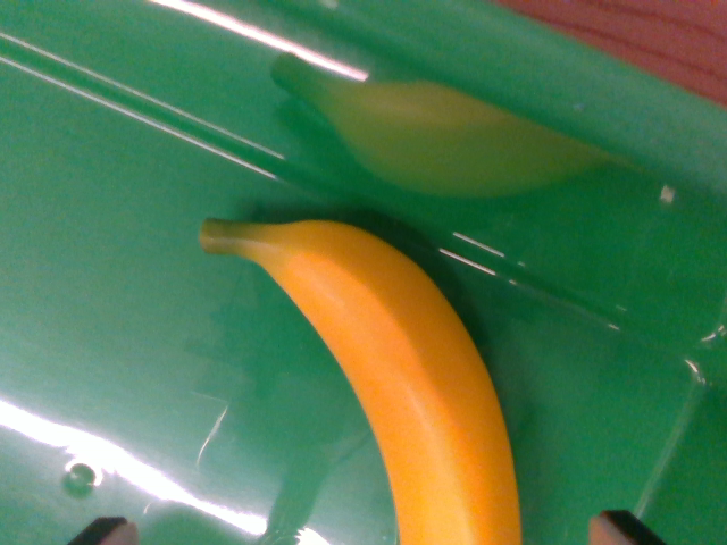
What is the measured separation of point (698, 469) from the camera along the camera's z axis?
22.2cm

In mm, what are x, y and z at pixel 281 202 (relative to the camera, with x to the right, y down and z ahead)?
(-27, -24, 218)

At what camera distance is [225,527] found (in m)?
0.229

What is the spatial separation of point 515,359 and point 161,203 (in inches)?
4.84

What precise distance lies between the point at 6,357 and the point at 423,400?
134 millimetres

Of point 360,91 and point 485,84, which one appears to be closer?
point 485,84

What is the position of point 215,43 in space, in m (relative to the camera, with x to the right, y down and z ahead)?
(-0.047, -0.072, 0.213)

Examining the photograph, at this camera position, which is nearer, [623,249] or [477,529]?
[477,529]

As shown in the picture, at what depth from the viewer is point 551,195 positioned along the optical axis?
0.220 m

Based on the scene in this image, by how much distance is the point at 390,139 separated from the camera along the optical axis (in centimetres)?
21.7

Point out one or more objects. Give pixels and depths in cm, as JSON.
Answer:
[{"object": "yellow banana", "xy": [398, 365], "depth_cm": 18.4}, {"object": "green bin", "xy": [102, 284], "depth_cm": 22.0}]

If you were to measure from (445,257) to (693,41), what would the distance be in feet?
0.336

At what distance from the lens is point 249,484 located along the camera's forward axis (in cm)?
22.8

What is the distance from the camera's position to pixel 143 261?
21.9 centimetres

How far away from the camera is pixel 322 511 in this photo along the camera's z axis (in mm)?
229

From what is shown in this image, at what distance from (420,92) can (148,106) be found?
0.084 m

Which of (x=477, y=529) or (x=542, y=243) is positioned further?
(x=542, y=243)

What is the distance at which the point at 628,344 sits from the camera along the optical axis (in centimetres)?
22.6
